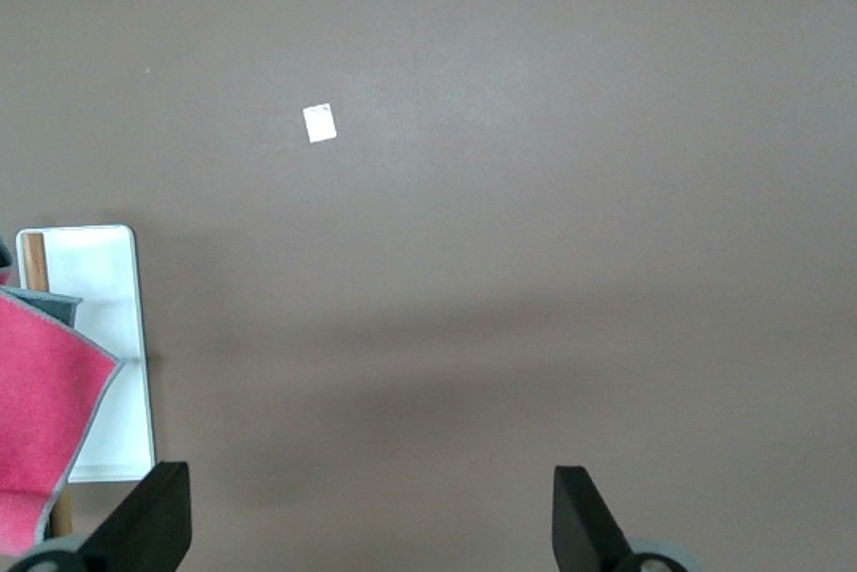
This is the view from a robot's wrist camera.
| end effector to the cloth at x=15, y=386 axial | 11.0 in. |
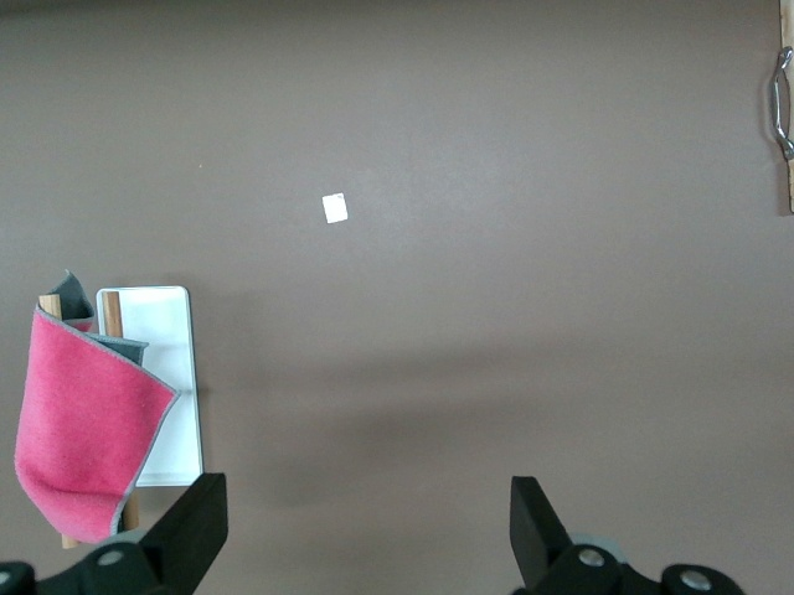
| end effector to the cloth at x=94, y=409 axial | 11.0 in. |
